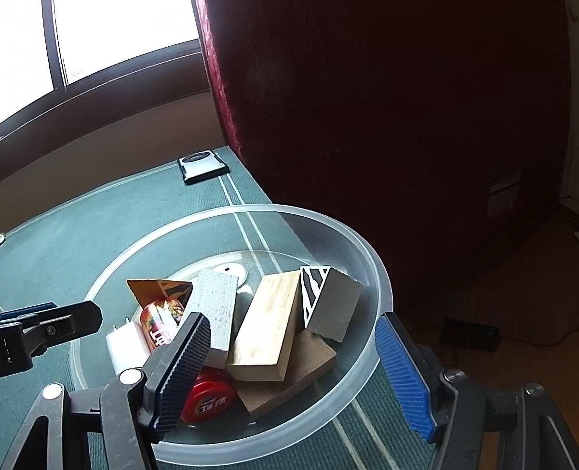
Does the point at [348, 86] lie beyond 40 cm of the camera? Reply YES or NO. YES
nearer the camera? the point at [488, 241] or the point at [465, 38] point at [465, 38]
Is the camera more than 30 cm away from the point at [174, 18]? Reply YES or NO. YES
Looking at this photo, what's the depth of the point at [536, 357]? Report lengths in centimeters. 70.2
quick q: the point at [211, 37] farther from cam than the point at [533, 100]? Reply YES or NO. NO
Compute the norm of the vector from the point at [211, 37] to the point at [536, 357]. Report lengths in centimeters. 129.8
